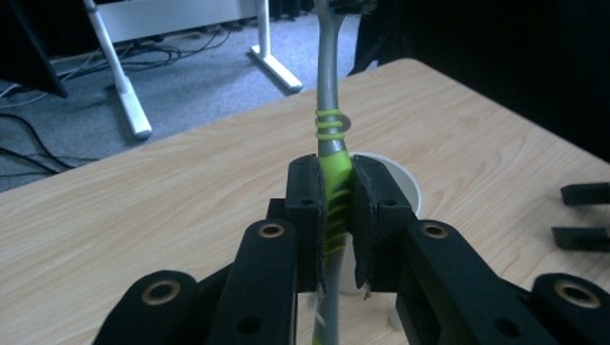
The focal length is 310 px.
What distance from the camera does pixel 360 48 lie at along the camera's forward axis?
144.0 cm

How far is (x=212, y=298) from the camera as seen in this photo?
0.066 m

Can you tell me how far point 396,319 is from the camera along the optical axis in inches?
9.55

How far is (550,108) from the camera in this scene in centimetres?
105.2

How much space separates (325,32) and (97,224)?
0.302 m

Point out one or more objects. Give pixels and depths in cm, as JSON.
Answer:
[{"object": "toothbrush", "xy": [333, 154], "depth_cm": 10.1}]

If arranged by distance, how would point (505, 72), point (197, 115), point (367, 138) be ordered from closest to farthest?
point (367, 138) < point (505, 72) < point (197, 115)

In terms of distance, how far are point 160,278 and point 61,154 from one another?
1.472 m

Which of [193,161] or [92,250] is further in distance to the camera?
[193,161]

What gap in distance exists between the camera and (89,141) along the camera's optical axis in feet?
4.136

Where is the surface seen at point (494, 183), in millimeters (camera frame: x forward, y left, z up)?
(364, -222, -12)

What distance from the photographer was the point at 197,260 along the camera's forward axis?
0.918 ft

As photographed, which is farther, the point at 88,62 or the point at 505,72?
the point at 88,62

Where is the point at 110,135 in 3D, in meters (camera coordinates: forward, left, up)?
(1.286, 0.808, 0.153)

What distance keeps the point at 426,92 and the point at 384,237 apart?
1.541ft

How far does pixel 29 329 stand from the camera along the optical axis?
0.771 ft

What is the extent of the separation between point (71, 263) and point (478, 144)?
1.551ft

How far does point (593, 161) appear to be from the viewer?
1.310 feet
